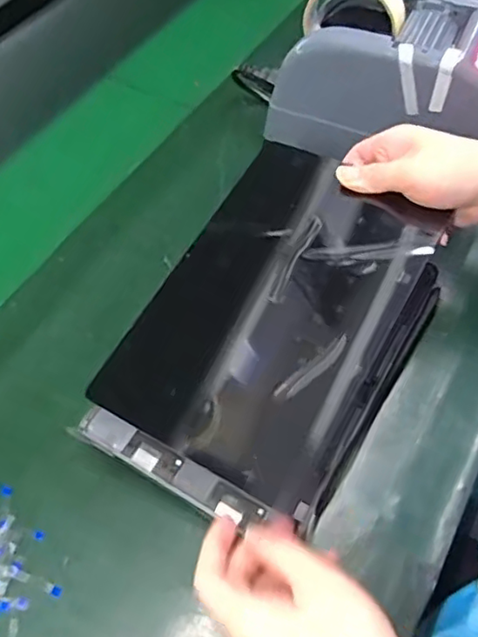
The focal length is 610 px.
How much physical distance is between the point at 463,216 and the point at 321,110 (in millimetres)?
174

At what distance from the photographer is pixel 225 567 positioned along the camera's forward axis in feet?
1.116

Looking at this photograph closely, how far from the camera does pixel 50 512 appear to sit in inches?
16.84

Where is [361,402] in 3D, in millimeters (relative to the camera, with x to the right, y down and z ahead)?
(87, 59, 429)

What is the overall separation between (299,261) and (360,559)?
203 mm

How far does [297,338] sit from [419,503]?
0.467 feet

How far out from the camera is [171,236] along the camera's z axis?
555 millimetres

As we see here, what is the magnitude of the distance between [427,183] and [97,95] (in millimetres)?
420

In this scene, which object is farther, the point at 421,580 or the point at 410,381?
the point at 410,381

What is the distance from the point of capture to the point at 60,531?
421 millimetres

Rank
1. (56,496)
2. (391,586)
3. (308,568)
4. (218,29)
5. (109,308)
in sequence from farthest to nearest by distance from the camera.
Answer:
(218,29)
(109,308)
(56,496)
(391,586)
(308,568)

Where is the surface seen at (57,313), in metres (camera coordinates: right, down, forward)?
(-0.149, -0.005, 0.509)

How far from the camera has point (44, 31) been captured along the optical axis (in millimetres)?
778

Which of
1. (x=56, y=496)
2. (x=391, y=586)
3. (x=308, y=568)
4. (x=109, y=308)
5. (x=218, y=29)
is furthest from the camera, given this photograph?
(x=218, y=29)

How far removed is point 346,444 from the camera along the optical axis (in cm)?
41.8

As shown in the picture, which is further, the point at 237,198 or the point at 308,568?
the point at 237,198

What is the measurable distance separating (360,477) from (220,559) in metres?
0.133

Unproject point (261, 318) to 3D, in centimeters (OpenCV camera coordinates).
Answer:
(1.6, 0.0, 41.7)

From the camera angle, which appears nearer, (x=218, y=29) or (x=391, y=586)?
(x=391, y=586)

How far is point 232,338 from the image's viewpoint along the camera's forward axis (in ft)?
1.380

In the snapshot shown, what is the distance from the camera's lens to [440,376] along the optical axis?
0.462 meters

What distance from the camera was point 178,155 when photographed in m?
0.602

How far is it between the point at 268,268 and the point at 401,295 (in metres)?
0.096
